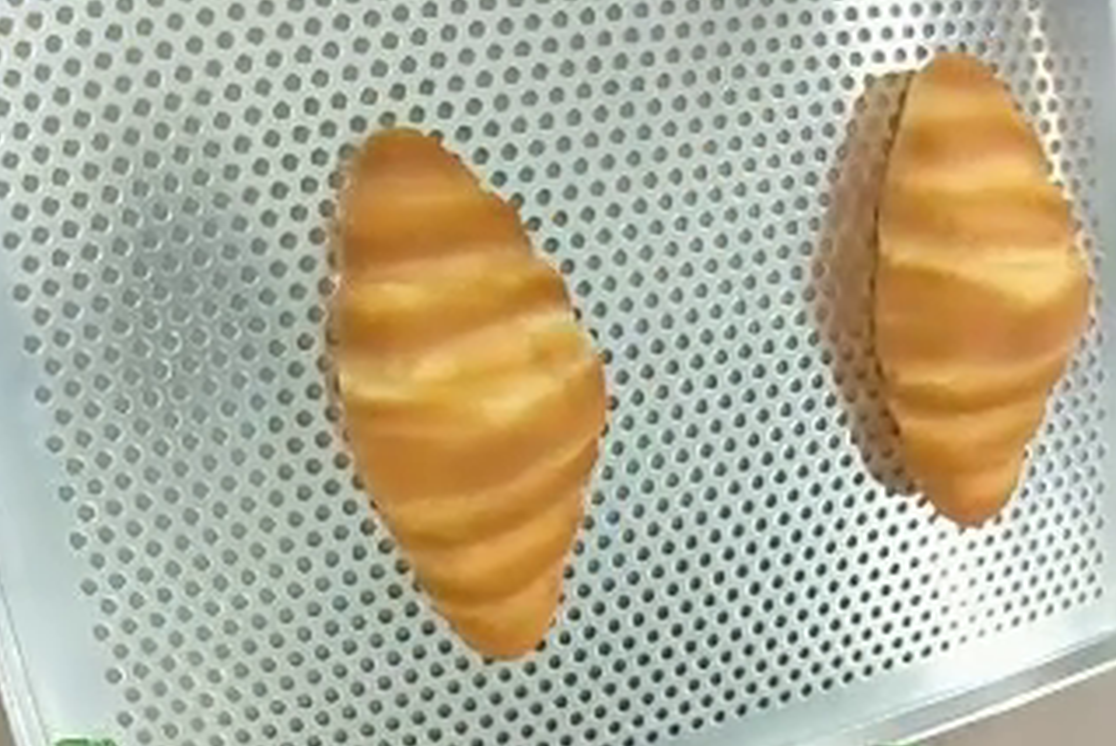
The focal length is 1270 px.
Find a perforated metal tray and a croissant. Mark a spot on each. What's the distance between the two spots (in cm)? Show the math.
Perforated metal tray: pixel (131, 71), depth ≈ 31.6 cm
Croissant: pixel (474, 397), depth ≈ 31.2 cm
Offset in the image plane ≈ 12.5 cm
Depth offset = 31.6 − 31.2 = 0.4 cm
Distance = √(offset in the image plane² + depth offset²) = √(12.5² + 0.4²) = 12.5 cm
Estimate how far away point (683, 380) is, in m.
0.376
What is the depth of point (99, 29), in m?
0.312
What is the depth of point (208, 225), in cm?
33.0
